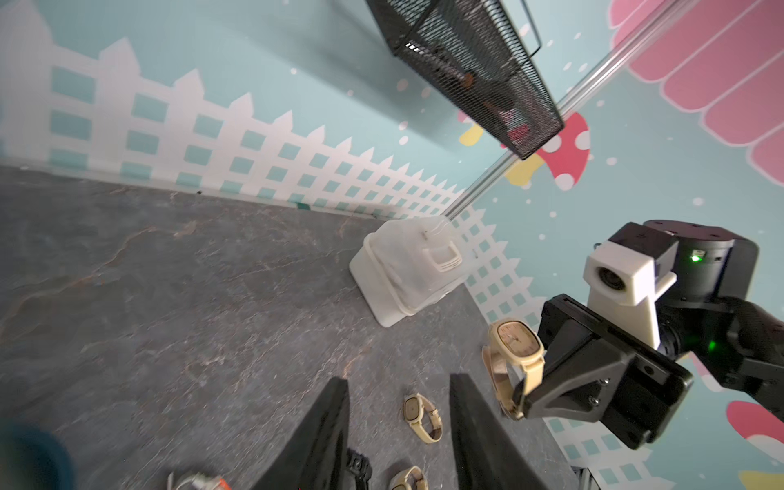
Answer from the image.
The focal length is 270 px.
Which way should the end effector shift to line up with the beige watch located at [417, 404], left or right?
Right, as far as I can tell.
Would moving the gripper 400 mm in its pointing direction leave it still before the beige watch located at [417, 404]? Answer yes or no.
No.
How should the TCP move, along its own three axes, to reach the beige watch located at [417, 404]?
Shift 34 mm right, 314 mm down and 204 mm forward.
